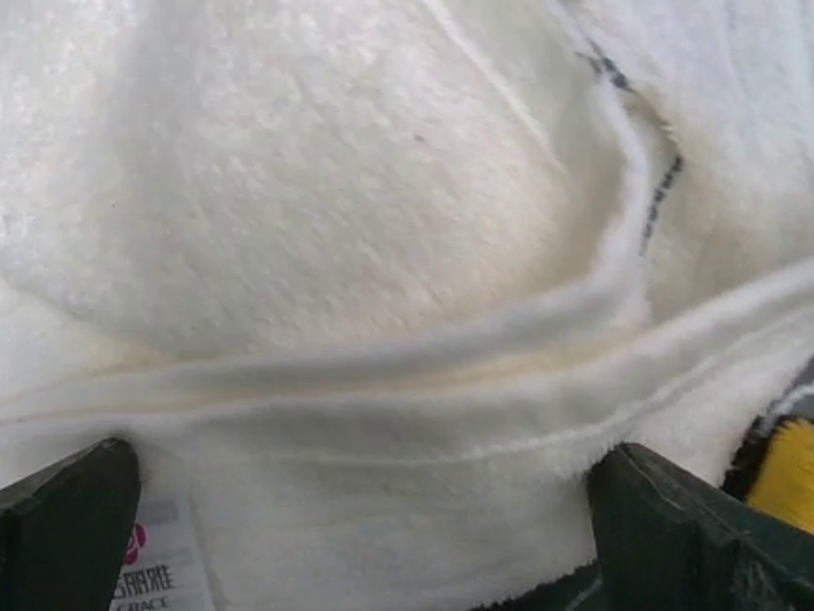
Sideways distance, fingertips to the towel located at (325, 204)? left by 0.5 cm
Tell me whether the jaws would still fall short of the towel located at (325, 204) once pushed 1 cm along their axis. yes
